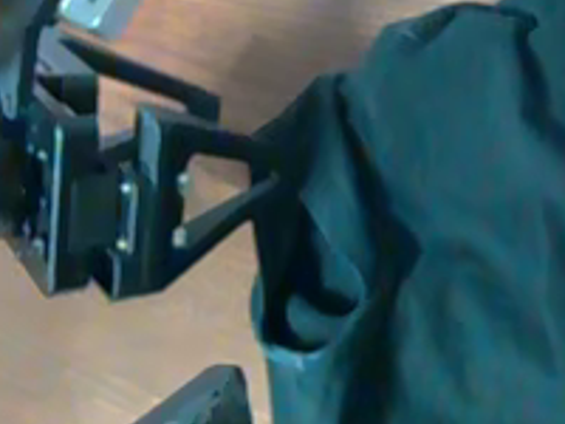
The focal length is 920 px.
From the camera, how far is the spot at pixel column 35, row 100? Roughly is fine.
34 centimetres
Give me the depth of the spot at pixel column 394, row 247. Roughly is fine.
37 centimetres
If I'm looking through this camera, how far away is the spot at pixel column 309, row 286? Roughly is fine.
39 centimetres
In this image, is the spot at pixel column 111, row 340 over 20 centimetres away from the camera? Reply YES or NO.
YES
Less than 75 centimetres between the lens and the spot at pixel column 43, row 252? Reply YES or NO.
YES
